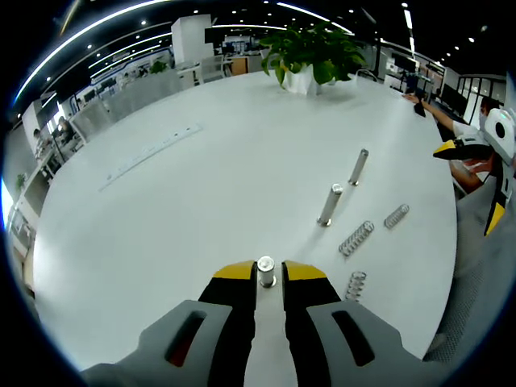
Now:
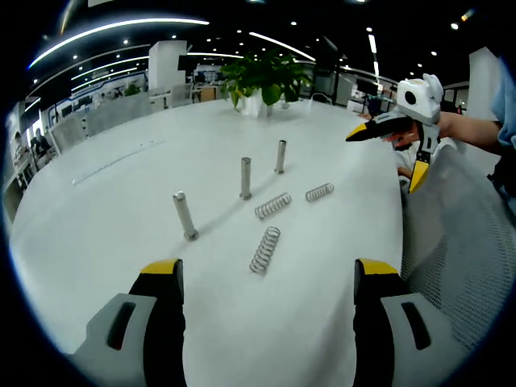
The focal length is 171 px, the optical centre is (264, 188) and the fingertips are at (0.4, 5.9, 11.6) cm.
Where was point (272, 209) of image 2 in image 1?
[357, 242]
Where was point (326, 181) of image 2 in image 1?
[402, 202]
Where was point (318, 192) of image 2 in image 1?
[396, 216]
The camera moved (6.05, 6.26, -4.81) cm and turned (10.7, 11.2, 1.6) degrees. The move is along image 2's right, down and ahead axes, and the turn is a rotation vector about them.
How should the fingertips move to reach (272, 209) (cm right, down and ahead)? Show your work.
Match in image 1: (357, 242)
Lens distortion: too large to triangulate
Depth ≈ 22.2 cm
Right of the camera = (x - centre x) * depth / focal length = (272 - 264) * 22.2 / 171 = 1.0 cm
Down from the camera = (y - centre y) * depth / focal length = (209 - 188) * 22.2 / 171 = 2.7 cm
From the fingertips = (right, down, depth) - fingertips = (1.0, 2.7, 22.2) - (0.4, 5.9, 11.6) = (0.6, -3.2, 10.6) cm
Is that point where the fingertips would close? no
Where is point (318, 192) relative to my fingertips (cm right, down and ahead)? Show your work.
Match in image 1: (396, 216)
Lens distortion: too large to triangulate
Depth ≈ 24.6 cm
Right of the camera = (x - centre x) * depth / focal length = (318 - 264) * 24.6 / 171 = 7.8 cm
Down from the camera = (y - centre y) * depth / focal length = (192 - 188) * 24.6 / 171 = 0.6 cm
From the fingertips = (right, down, depth) - fingertips = (7.8, 0.6, 24.6) - (0.4, 5.9, 11.6) = (7.4, -5.3, 13.0) cm
Is that point where the fingertips would close? no
